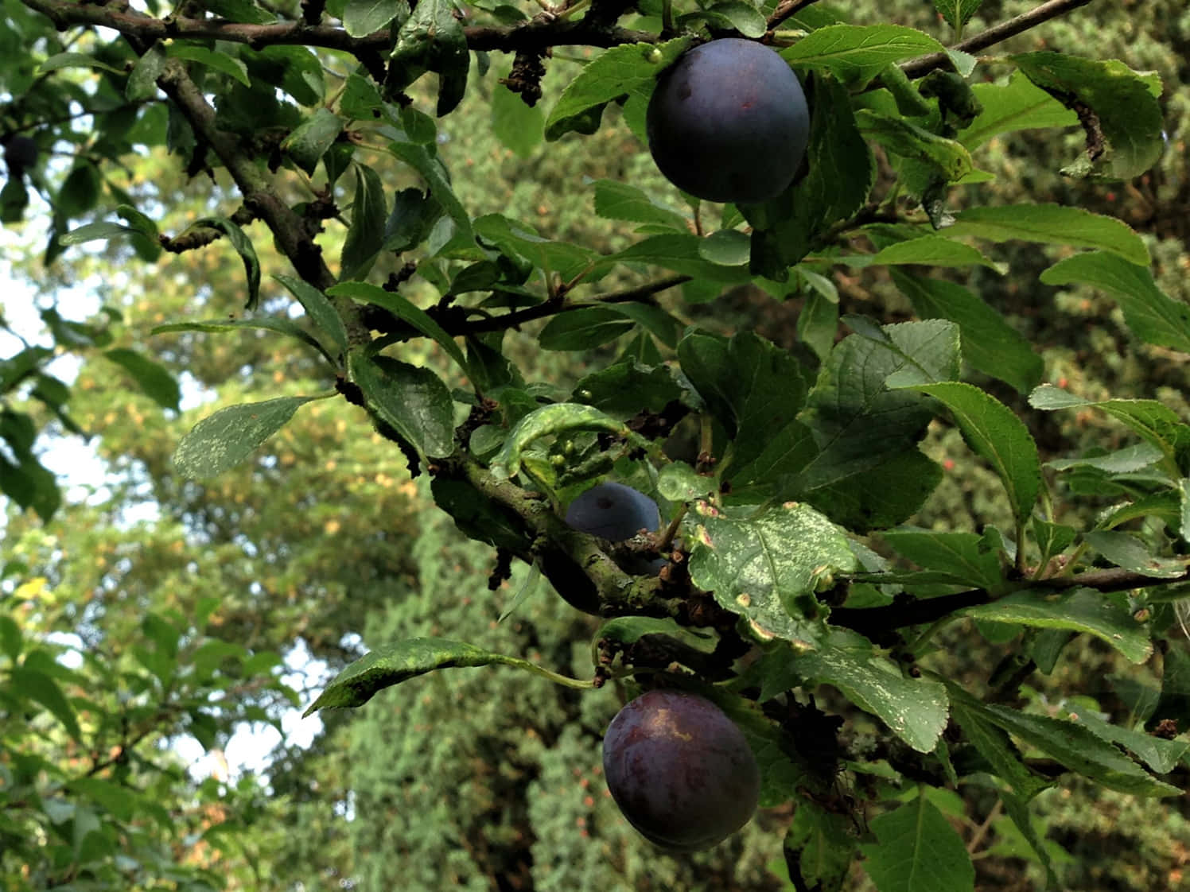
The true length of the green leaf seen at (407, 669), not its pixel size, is 0.063 m.
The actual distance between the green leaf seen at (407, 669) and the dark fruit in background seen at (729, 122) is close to 0.139 m.
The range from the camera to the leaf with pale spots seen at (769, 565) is 0.342 m.
